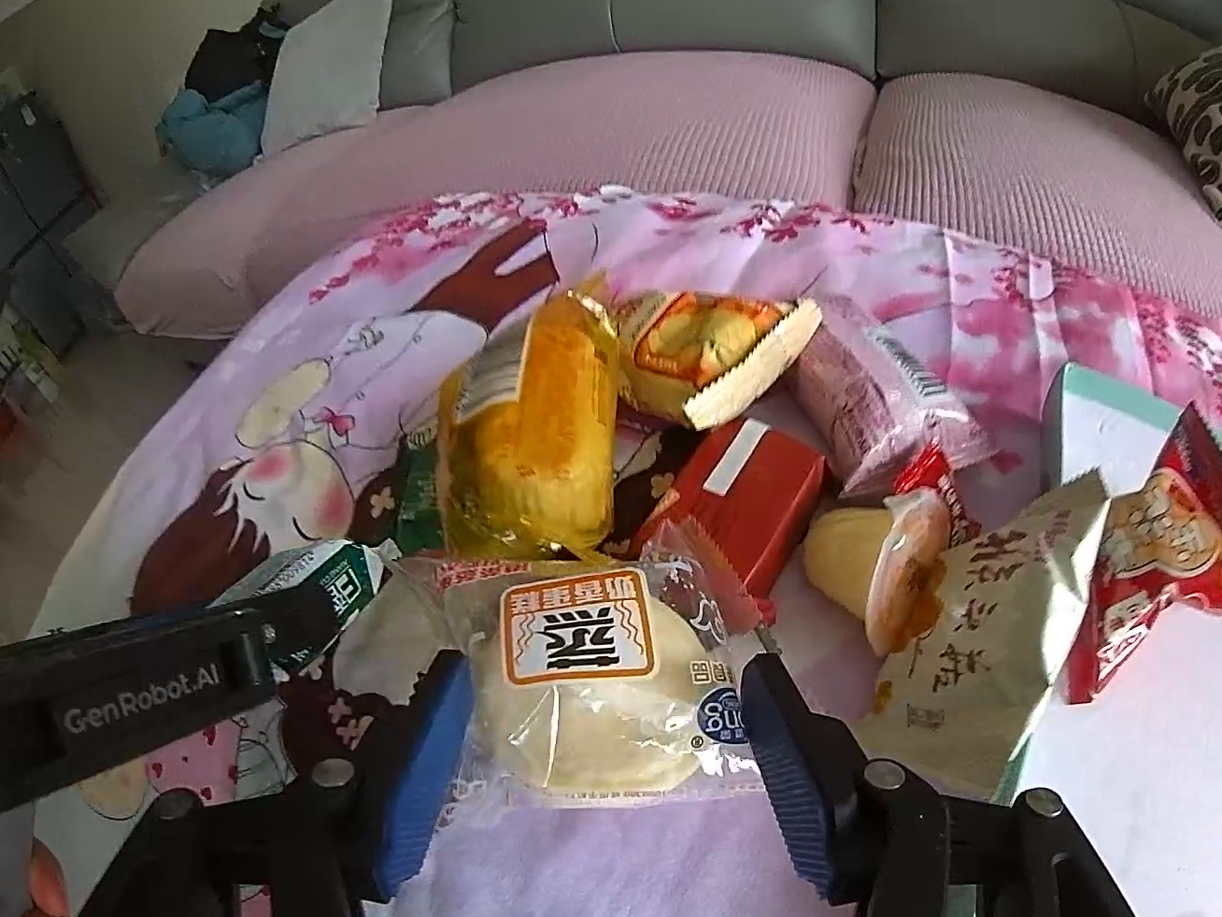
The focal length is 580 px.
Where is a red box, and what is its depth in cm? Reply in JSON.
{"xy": [749, 480], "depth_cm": 17.7}
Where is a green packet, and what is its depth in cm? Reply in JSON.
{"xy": [345, 569], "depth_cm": 16.6}
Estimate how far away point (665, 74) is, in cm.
57.5
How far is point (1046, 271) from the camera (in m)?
0.237
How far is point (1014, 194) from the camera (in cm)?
29.3
